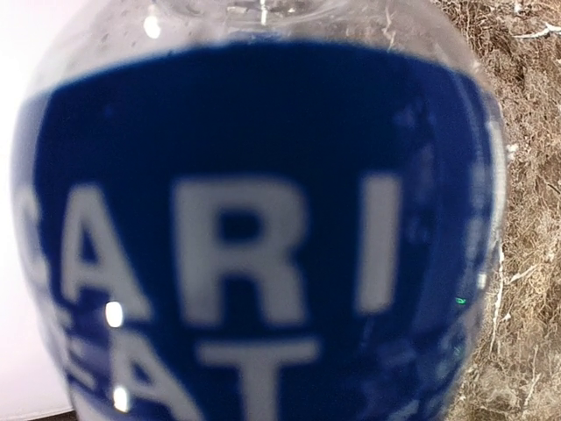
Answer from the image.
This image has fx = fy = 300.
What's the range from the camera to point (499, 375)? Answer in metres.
Estimated at 0.243 m.
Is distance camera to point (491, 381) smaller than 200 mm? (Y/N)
N
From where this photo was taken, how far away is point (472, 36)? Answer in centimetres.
About 24.5 cm.
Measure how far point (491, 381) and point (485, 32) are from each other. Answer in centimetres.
Around 39.8 cm, point to point.
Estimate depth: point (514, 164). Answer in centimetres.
Estimated at 23.5 cm.
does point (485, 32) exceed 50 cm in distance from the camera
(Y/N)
N
